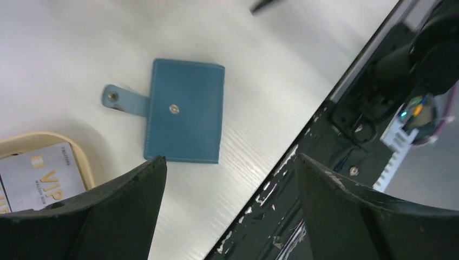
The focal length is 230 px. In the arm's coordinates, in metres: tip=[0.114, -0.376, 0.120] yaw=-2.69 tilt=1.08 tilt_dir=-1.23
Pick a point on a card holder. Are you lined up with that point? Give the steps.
Card holder: at (181, 108)
Spot straight below the gripper: (211, 165)
Gap right in the image ≈ -0.033 m
Gap up in the image ≈ 0.057 m
Image right, in the arm's axes = (cos(yaw), sin(yaw)) = (cos(-2.69), sin(-2.69)) = (-0.900, -0.436)
Image up, in the arm's axes = (-sin(yaw), cos(yaw)) = (0.436, -0.900)
Move = gap right × image right + gap up × image up = -0.033 × (-0.900, -0.436) + 0.057 × (0.436, -0.900) = (0.055, -0.037) m
Goal = tip + move = (0.114, -0.376) + (0.055, -0.037) = (0.169, -0.413) m
Length of the move = √(0.055² + (-0.037)²) = 0.066 m
Lined up (within 0.02 m)? 0.066 ≥ 0.02, so no
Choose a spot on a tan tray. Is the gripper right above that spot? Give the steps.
Tan tray: at (21, 143)
Spot straight below the gripper: (211, 165)
Gap right in the image ≈ -0.175 m
Gap up in the image ≈ 0.020 m
Image right, in the arm's axes = (cos(yaw), sin(yaw)) = (cos(-2.69), sin(-2.69)) = (-0.900, -0.436)
Image up, in the arm's axes = (-sin(yaw), cos(yaw)) = (0.436, -0.900)
Move = gap right × image right + gap up × image up = -0.175 × (-0.900, -0.436) + 0.020 × (0.436, -0.900) = (0.166, 0.058) m
Goal = tip + move = (0.114, -0.376) + (0.166, 0.058) = (0.280, -0.318) m
Length of the move = √(0.166² + 0.058²) = 0.176 m
Lined up (within 0.02 m)? 0.176 ≥ 0.02, so no
